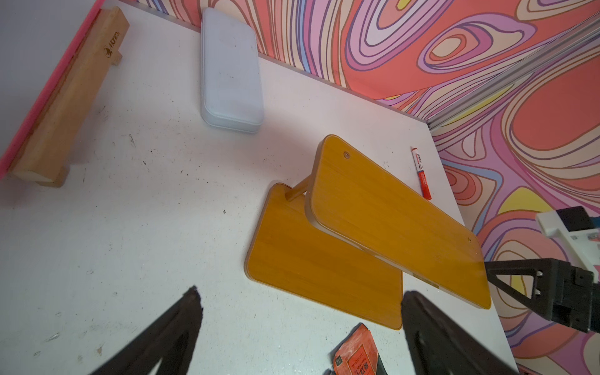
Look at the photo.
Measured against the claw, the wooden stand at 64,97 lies left.
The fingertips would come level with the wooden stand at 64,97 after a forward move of 13 centimeters.
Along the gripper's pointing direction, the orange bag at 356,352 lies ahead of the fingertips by 10 centimeters.
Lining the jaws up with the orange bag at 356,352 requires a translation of 8 centimeters to the right and 25 centimeters down.
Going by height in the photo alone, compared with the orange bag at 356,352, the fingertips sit higher.
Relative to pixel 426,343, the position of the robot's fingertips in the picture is higher.
